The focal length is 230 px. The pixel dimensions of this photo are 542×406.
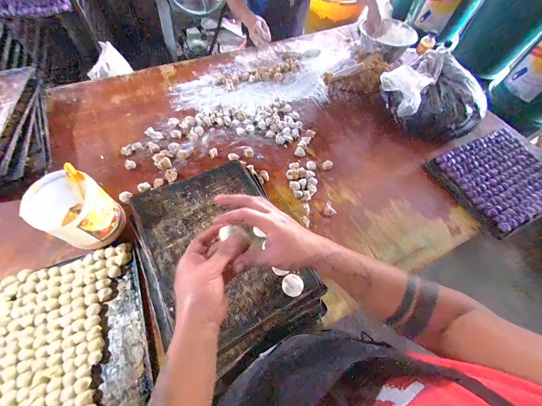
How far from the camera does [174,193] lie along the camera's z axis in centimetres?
68.6

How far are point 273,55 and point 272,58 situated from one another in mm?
40

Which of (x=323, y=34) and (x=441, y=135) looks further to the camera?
(x=323, y=34)

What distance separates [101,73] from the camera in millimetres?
1371

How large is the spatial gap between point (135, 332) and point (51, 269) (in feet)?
0.88

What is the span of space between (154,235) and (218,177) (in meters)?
0.24

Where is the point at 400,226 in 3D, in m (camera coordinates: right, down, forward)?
(0.367, 0.068, 0.664)

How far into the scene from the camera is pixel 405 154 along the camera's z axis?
838 mm

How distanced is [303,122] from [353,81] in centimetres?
33.4

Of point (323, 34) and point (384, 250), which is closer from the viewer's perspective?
point (384, 250)

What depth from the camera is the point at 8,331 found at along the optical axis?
51.4 cm

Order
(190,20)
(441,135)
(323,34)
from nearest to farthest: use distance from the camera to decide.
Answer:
(441,135)
(323,34)
(190,20)

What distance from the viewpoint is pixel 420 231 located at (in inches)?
26.04

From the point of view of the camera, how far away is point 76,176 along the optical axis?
550mm

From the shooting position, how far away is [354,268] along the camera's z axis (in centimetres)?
36.0

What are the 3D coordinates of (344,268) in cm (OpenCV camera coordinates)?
(11.2, 10.1, 35.8)

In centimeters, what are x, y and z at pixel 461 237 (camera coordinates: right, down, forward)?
(58.9, 10.6, 72.3)

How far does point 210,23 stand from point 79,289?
77.10 inches

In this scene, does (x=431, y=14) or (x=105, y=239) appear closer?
(x=105, y=239)

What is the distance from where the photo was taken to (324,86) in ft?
3.41

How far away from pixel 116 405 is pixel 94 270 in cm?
29.8

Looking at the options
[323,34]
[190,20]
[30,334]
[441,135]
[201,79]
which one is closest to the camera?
[30,334]

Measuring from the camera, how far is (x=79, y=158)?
77.7 cm
